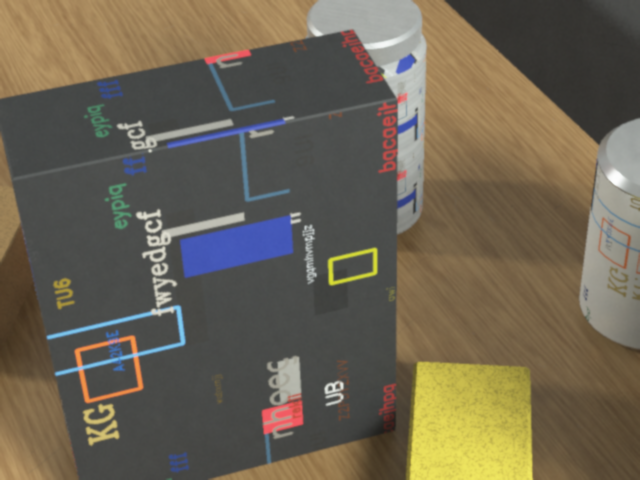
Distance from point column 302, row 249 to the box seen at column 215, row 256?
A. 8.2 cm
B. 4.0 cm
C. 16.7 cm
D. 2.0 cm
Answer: B
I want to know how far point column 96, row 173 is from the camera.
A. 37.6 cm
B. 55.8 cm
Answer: B
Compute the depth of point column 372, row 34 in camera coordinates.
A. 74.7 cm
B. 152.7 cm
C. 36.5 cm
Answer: A
